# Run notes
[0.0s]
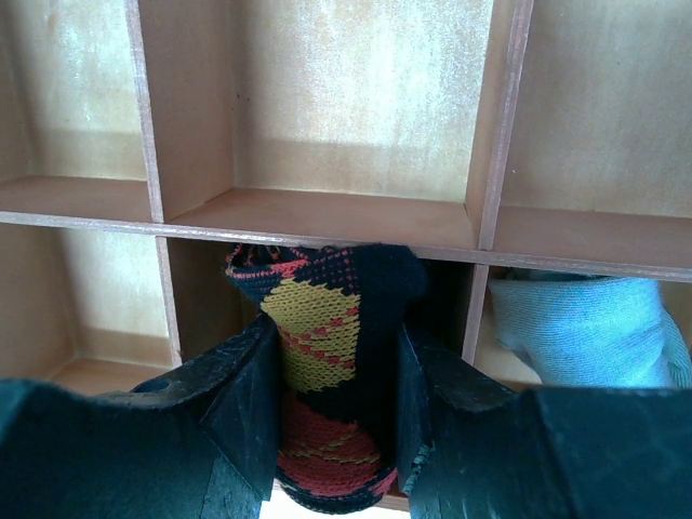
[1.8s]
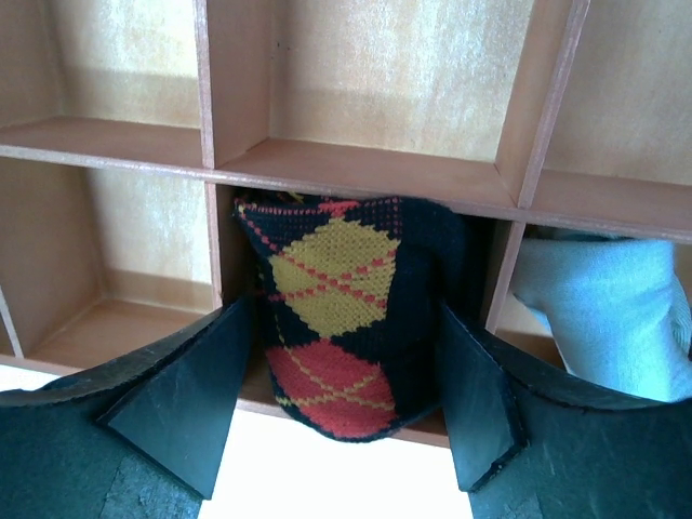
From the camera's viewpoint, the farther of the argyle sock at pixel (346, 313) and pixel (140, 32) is pixel (140, 32).
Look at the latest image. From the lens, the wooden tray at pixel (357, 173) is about 124 millimeters away.
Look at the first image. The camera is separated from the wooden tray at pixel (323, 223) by 121 millimeters.
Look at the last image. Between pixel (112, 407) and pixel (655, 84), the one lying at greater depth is pixel (655, 84).
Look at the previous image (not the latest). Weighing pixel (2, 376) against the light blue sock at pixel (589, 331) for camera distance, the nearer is the light blue sock at pixel (589, 331).
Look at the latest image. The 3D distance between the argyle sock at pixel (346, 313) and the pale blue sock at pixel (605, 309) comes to 79 millimeters.
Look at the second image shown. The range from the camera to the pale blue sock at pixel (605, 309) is 127 millimeters.
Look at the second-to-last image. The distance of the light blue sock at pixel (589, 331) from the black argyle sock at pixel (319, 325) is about 85 millimeters.
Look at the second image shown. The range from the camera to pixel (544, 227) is 134 millimeters.
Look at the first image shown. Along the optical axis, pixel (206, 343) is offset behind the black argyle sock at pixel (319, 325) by 41 millimeters.
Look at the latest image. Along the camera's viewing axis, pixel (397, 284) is 113 millimeters out.
